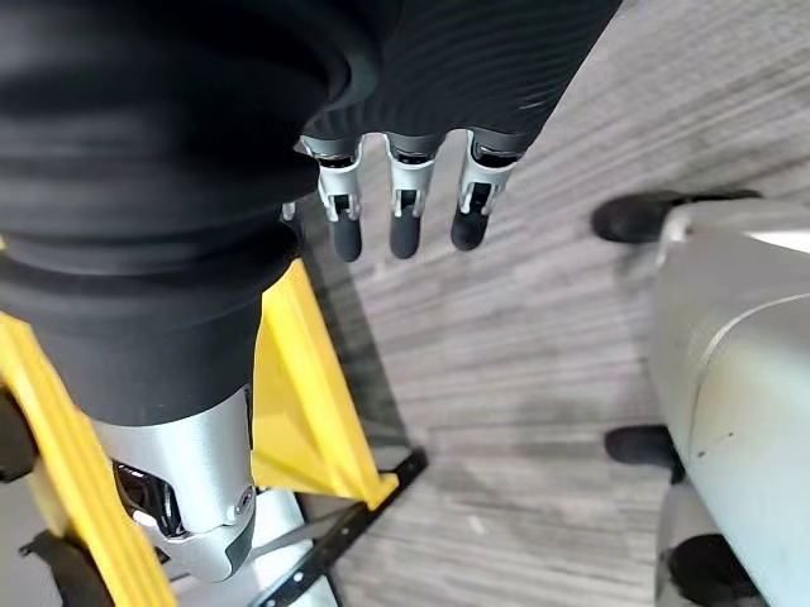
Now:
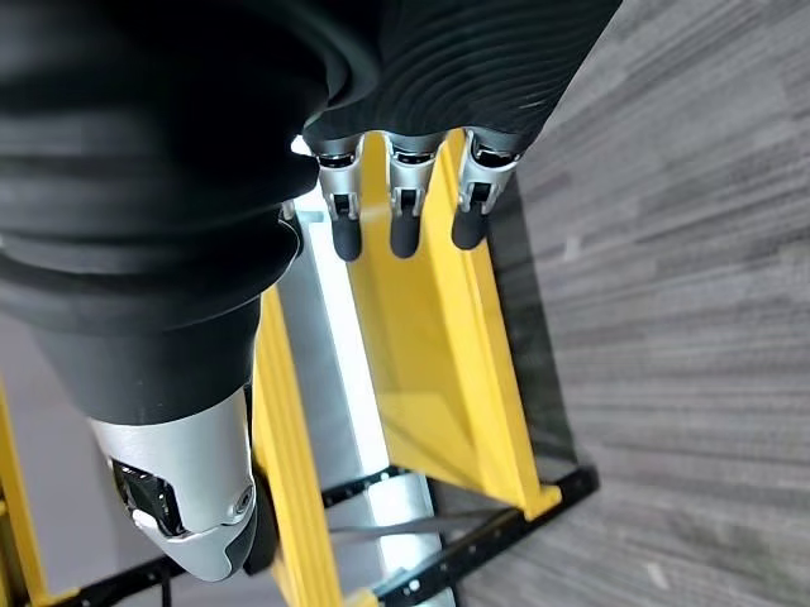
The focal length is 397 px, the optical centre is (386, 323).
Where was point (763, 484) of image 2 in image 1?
[529, 441]
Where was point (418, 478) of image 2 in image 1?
[283, 491]
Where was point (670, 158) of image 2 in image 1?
[439, 198]
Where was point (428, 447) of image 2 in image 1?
[282, 463]
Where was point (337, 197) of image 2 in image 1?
on the gripper
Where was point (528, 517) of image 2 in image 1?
[371, 508]
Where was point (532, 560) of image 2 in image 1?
[388, 537]
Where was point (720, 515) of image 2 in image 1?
[509, 469]
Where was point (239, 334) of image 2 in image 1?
on the gripper
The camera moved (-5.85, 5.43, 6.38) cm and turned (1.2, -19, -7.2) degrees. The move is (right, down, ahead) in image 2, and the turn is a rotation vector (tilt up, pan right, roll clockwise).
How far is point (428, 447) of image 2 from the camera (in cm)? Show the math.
Same point in image 1: (282, 463)
Lens distortion: small
Corrected for the turn = (282, 463) rotated by (-1.2, 19, 7.2) degrees = (399, 461)
Parallax in x = 399 - 428 = -29 px
Pixels from centre = 399 - 386 = 13 px
Depth = (focal length · move right - pixels from centre · move ahead) / parallax = (397 · (-5.85) - 13 · 6.38) / (-29) = (-2322.45 - 82.94) / (-29) = -2405.39 / (-29) = 82.9 cm
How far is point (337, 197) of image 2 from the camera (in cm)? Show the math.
Same point in image 1: it moves with the camera, so can't triangulate
Depth ≈ 16.0 cm
